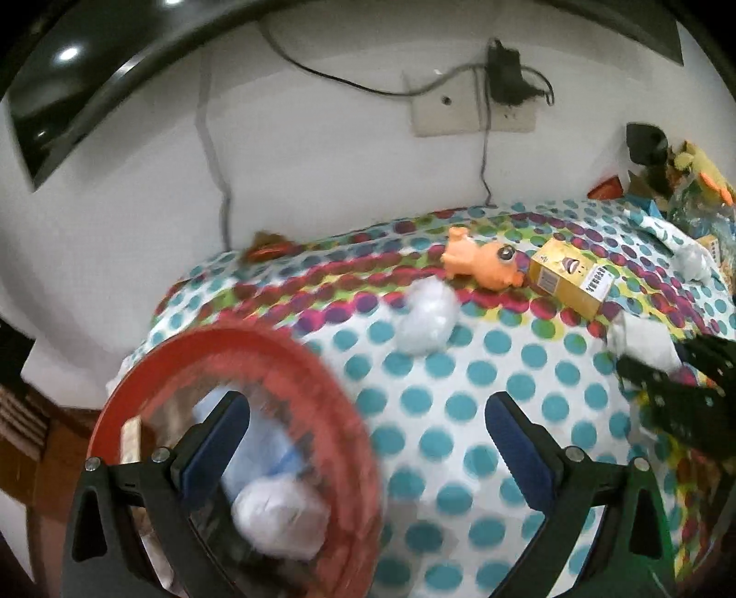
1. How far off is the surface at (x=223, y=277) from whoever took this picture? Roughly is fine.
Its depth is about 34 cm.
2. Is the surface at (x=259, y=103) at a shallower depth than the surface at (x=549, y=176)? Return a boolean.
True
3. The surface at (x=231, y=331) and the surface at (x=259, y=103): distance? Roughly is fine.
Straight line: 26 cm.
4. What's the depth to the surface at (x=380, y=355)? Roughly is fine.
I'd say 24 cm.
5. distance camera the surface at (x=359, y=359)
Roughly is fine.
It's 24 cm away.
